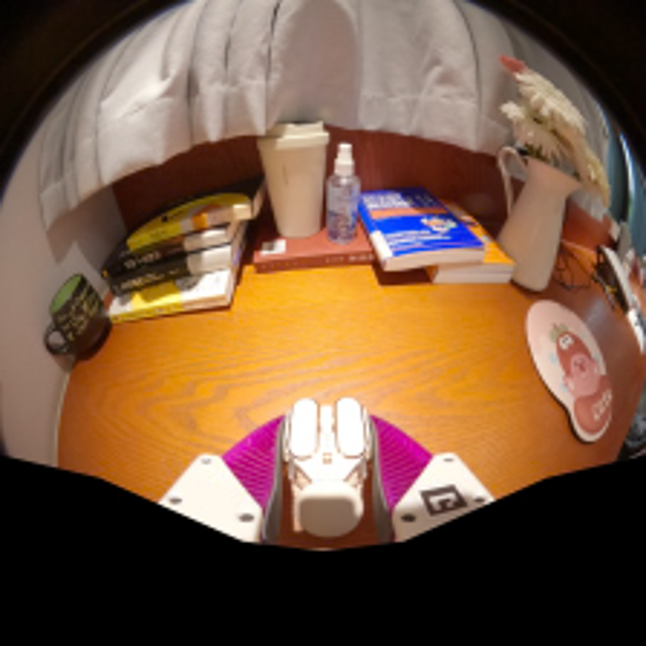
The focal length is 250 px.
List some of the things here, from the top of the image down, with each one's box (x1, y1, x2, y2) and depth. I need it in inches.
white cup: [257, 121, 329, 236]; 9.5 in
clear spray bottle: [326, 144, 360, 245]; 10.7 in
yellow black book: [127, 176, 265, 251]; 11.2 in
blue book: [358, 187, 485, 271]; 12.3 in
orange book: [427, 199, 513, 283]; 11.5 in
red book: [254, 216, 375, 274]; 12.8 in

